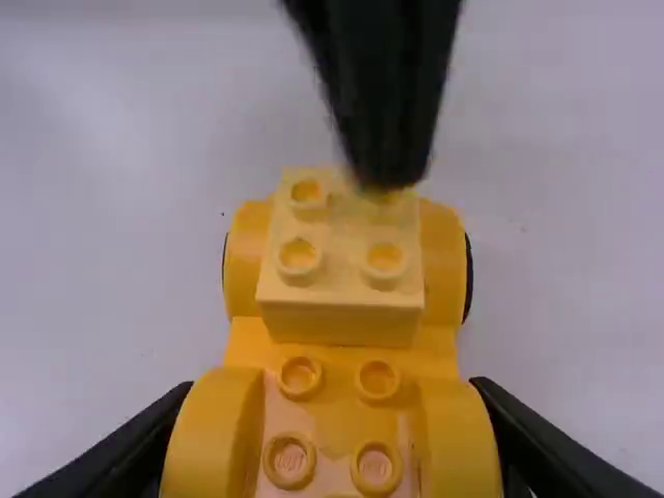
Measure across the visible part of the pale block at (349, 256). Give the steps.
Actual size ≈ 3.2 cm
Endpoints: (266, 249), (422, 264)
Size in the image = √((422 - 266)² + (264 - 249)²) = 157 px
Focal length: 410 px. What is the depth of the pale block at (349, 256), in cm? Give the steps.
Depth = focal length · actual size / size in the image = 410 · 3.2 / 157 = 8.4 cm
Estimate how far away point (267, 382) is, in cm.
8.6
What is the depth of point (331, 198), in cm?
8.9
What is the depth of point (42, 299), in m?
0.124
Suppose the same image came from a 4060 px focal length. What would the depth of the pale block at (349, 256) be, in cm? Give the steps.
Depth = focal length · actual size / size in the image = 4060 · 3.2 / 157 = 82.8 cm
